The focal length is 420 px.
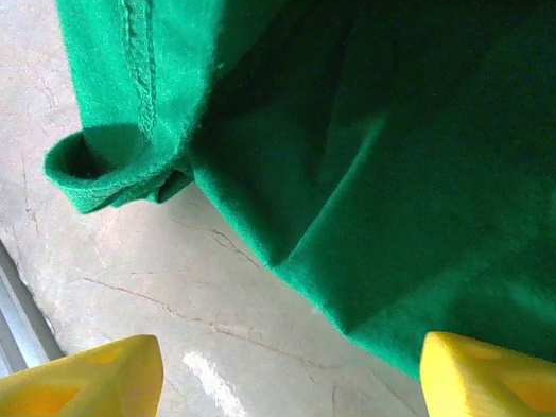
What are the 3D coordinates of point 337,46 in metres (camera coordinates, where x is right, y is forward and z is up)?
(0.030, 0.203, 0.080)

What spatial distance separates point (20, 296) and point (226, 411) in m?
0.134

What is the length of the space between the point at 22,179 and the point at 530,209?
279 millimetres

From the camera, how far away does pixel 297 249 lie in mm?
165

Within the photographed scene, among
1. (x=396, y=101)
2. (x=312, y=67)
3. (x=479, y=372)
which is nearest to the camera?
(x=479, y=372)

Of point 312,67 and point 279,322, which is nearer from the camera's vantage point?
point 279,322

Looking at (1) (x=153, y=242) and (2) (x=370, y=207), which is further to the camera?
(1) (x=153, y=242)

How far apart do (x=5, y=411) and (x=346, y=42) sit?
19.3 centimetres

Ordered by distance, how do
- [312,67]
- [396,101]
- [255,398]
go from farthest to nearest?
[312,67], [396,101], [255,398]

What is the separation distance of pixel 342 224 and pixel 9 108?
27.8 centimetres

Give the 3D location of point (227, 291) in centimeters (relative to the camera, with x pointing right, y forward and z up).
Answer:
(-2.1, 17.9, -3.5)

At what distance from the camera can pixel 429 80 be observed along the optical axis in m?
0.177

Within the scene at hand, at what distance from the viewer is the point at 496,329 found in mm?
133

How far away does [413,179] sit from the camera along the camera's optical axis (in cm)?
16.2

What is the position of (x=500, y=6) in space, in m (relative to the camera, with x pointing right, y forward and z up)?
(0.097, 0.178, 0.088)

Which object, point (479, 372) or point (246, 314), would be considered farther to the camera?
point (246, 314)

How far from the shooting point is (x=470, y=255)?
144mm

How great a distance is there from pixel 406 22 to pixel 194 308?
164mm

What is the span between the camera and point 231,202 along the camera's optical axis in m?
0.182

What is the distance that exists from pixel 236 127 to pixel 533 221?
0.131 meters

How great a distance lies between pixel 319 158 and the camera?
181 millimetres

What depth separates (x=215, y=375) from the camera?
0.545 ft

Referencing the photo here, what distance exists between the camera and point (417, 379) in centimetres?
13.6
